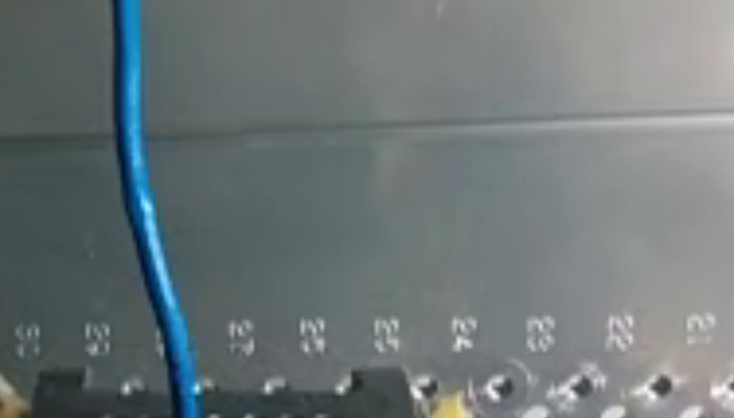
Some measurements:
Query: distance from camera to point (56, 353)? In cm, please.
Result: 31.8cm
Query: Estimate depth: point (681, 197). In cm, please.
Result: 31.6cm
Query: how far is point (716, 365) from point (650, 44) in real life
In cm, please.
Result: 8.6cm
